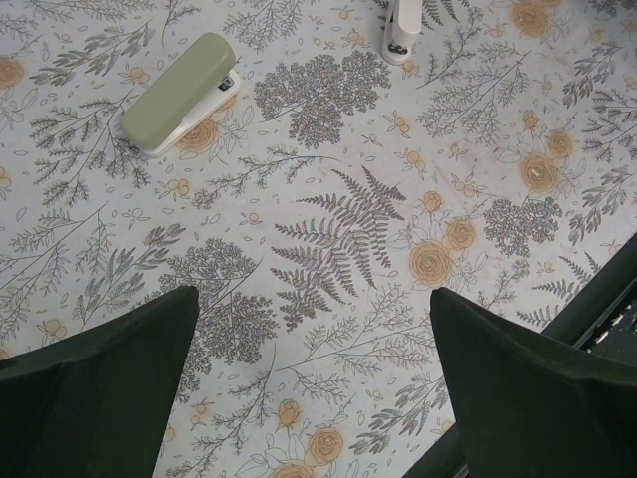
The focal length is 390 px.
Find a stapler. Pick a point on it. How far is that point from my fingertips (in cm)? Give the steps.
Where the fingertips would meet: pixel (310, 292), depth ≈ 14.9 cm
Stapler: pixel (200, 82), depth ≈ 29.2 cm
Forward = object depth - fingertip depth = 29.2 - 14.9 = 14.3 cm
Right of the fingertips ≈ -8.7 cm
Down from the fingertips ≈ -14.1 cm
Straight-line distance = √(forward² + right² + down²) = √(14.3² + (-8.7)² + (-14.1)²) = 21.9 cm
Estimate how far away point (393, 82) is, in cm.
37.0
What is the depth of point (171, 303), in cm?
12.5
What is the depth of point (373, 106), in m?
0.36
